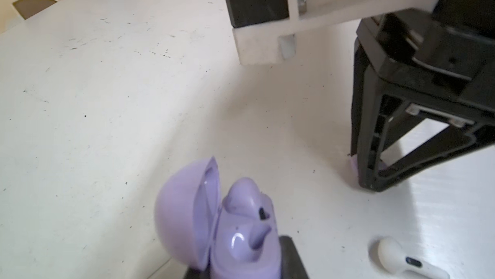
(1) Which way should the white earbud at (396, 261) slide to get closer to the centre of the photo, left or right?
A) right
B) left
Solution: B) left
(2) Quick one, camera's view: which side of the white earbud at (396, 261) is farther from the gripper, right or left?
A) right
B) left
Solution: A) right
